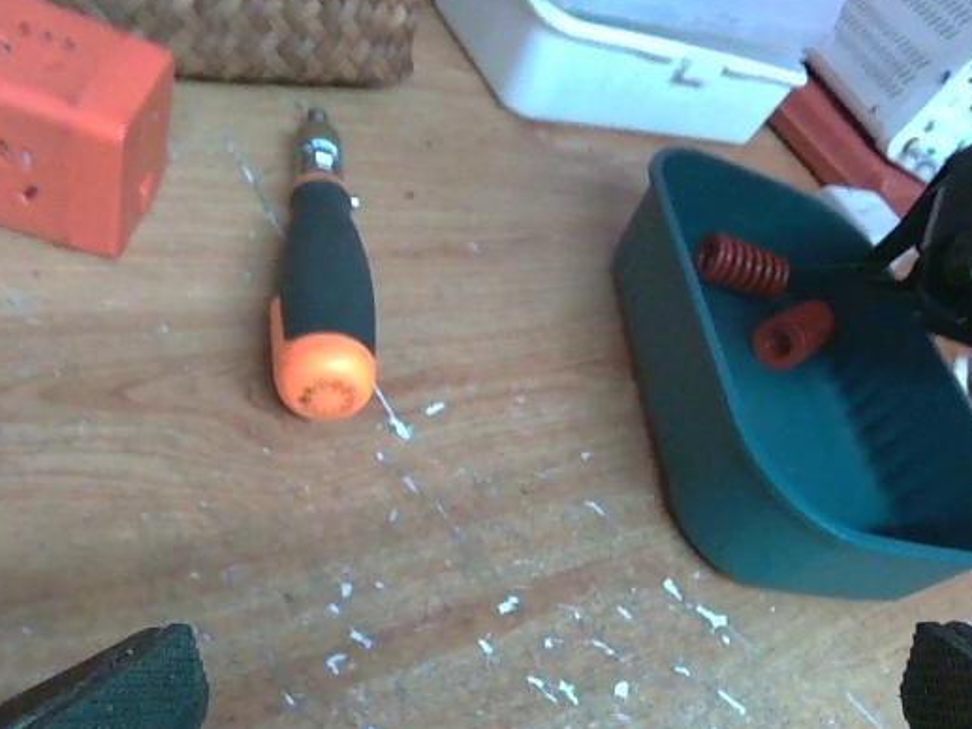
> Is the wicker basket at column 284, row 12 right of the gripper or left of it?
left
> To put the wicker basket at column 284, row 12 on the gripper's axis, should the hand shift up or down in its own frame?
up
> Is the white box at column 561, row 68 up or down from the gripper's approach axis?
up
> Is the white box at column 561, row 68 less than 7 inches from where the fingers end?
No.
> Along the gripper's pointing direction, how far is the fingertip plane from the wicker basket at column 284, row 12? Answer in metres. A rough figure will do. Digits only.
0.31
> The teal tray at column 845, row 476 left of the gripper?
No.
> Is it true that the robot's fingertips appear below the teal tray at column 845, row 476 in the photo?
Yes.
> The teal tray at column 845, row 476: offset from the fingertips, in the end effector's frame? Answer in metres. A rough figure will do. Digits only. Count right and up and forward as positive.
[0.15, -0.13, 0.26]
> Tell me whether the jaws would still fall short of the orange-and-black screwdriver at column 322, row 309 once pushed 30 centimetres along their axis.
No.
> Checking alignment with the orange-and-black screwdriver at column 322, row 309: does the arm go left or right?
left
